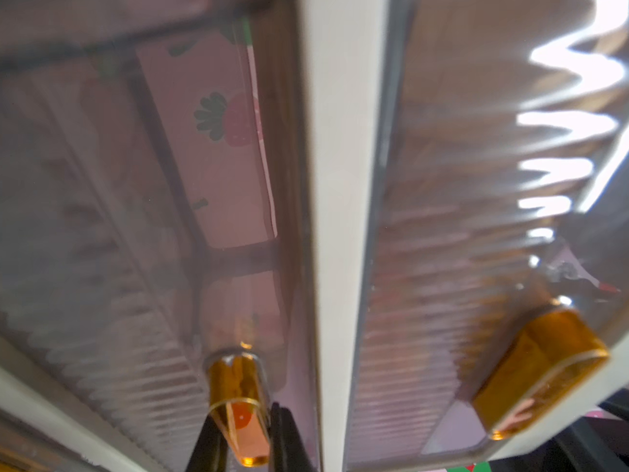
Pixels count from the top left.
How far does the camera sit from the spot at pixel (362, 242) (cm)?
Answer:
6.1
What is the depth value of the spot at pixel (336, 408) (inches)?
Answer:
4.5
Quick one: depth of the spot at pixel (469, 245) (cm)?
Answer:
7.0
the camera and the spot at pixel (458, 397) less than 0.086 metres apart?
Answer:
no
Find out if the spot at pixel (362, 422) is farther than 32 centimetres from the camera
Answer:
no
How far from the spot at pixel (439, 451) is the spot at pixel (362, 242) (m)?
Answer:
0.160
